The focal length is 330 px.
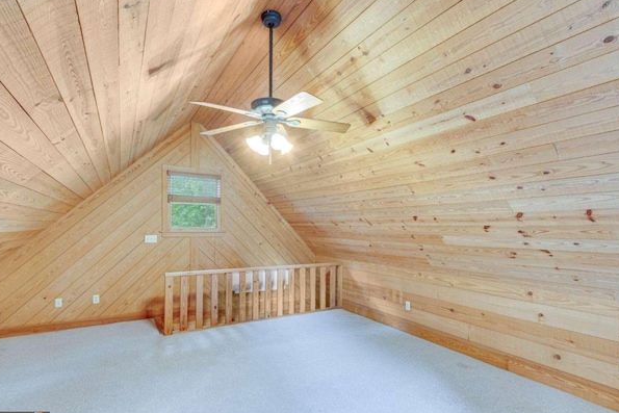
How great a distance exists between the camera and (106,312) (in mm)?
4483

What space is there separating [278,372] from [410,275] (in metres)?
2.10

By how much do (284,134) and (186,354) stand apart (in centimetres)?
254

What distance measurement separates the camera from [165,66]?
2.04 m

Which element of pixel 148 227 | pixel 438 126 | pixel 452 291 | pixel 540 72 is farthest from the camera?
pixel 148 227

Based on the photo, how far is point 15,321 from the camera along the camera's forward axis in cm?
403

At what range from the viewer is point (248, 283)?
542 centimetres

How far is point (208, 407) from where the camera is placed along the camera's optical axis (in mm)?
2426

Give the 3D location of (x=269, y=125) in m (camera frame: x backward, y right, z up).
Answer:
(-2.30, -0.27, 0.57)

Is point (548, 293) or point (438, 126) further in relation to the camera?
point (548, 293)

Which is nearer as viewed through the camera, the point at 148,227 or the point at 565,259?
the point at 565,259

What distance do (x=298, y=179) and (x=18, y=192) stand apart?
2736 mm

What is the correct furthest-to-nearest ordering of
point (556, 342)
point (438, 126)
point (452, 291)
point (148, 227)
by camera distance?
point (148, 227)
point (452, 291)
point (556, 342)
point (438, 126)

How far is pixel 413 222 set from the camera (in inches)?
134

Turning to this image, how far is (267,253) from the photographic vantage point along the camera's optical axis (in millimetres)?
5586

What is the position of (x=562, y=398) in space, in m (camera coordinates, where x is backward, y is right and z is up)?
(-2.55, 2.03, -1.54)

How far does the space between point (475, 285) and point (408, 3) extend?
2.83 metres

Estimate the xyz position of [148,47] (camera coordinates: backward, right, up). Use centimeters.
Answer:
(-162, -78, 77)

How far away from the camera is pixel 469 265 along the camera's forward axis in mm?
3354

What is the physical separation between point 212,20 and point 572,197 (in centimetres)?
246

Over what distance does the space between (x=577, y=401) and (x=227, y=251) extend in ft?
14.7

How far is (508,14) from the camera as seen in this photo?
5.11 ft
